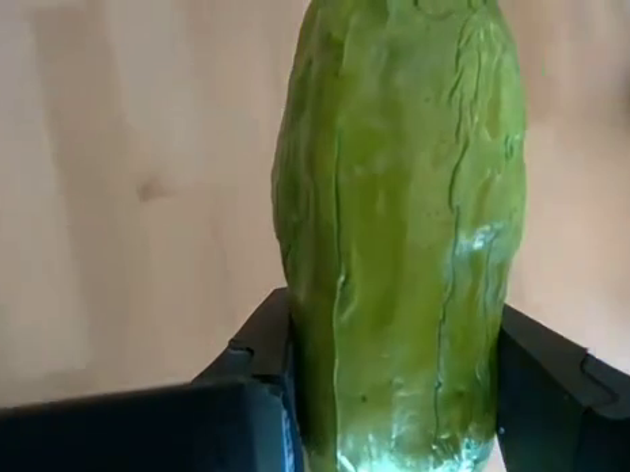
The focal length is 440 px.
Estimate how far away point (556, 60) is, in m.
0.30
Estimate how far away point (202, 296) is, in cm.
28.5
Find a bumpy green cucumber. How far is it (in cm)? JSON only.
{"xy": [401, 231], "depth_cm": 7.1}
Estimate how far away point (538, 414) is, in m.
0.07
